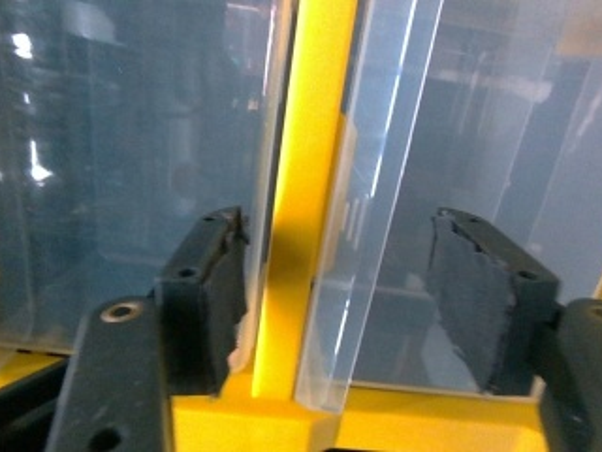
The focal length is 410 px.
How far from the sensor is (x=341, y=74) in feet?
0.29

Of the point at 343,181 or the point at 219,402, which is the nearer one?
the point at 343,181

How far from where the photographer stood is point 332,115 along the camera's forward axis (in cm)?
9.2

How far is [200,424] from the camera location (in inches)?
4.56

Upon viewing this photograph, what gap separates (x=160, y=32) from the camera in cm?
9.6

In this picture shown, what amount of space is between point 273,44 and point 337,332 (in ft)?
0.24

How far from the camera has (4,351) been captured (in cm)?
11.5

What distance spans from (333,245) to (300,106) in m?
0.03

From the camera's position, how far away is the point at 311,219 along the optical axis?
100 millimetres

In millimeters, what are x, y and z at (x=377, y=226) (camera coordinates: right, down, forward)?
(18, 0, 95)

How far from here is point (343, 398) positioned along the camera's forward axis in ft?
0.37

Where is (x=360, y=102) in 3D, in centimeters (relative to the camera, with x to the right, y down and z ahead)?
(1.3, -2.6, 8.7)

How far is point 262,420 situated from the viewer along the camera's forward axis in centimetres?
11.6

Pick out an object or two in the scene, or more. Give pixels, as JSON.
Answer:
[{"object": "thin clear drawer wall", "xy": [373, 189]}]

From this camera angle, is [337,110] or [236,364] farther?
[236,364]

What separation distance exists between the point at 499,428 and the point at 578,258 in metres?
0.06

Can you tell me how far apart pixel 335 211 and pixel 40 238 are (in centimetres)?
8.3
